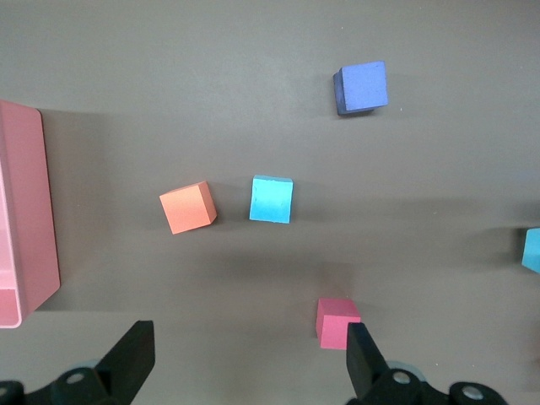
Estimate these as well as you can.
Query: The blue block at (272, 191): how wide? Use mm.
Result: 57mm or so.
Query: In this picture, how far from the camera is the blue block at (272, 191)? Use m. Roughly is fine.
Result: Roughly 0.47m from the viewpoint.
